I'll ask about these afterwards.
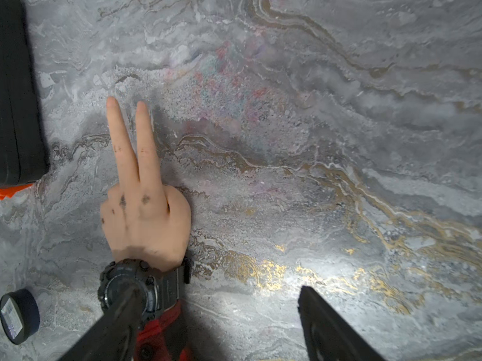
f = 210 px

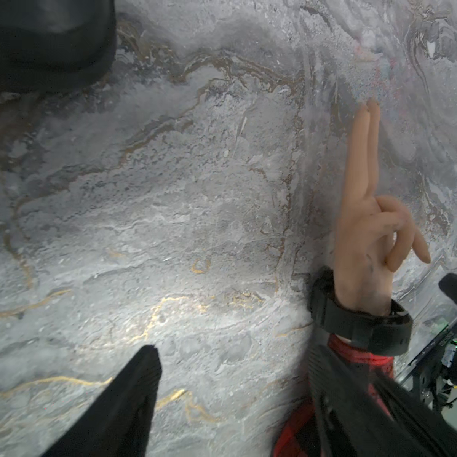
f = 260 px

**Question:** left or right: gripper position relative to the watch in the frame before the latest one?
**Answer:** right

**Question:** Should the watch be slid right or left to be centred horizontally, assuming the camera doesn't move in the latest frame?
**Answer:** left

